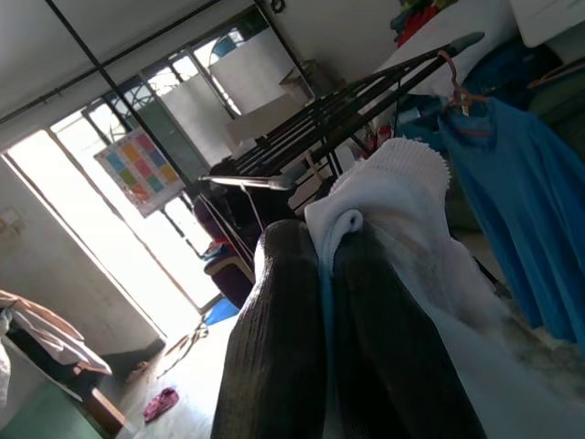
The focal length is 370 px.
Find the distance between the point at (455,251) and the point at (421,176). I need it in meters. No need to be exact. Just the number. 0.03
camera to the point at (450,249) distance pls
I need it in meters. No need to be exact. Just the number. 0.11
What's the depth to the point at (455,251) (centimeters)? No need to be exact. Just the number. 12
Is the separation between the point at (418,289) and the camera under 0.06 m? no
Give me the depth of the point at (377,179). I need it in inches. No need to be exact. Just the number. 4
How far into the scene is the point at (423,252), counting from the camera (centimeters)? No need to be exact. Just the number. 10
